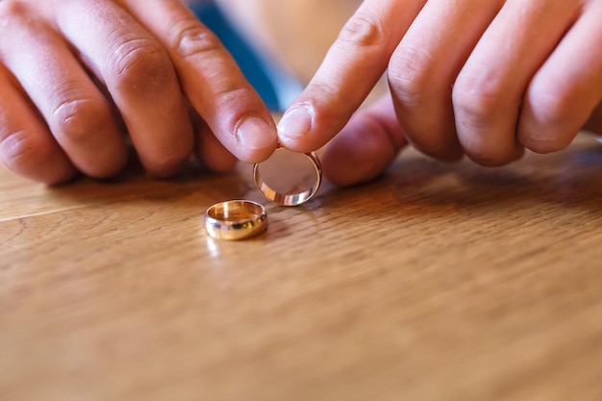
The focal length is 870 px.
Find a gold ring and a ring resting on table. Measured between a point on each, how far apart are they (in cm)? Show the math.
Gold ring: pixel (289, 196), depth ≈ 29.9 cm
Ring resting on table: pixel (236, 219), depth ≈ 28.4 cm
Offset across the image ≈ 1.9 cm
Depth offset = 29.9 - 28.4 = 1.5 cm
Distance = √(offset across the image² + depth offset²) = √(1.9² + 1.5²) = 2.4 cm
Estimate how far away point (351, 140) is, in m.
0.320
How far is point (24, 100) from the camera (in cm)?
31.5
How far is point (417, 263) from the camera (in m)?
0.243
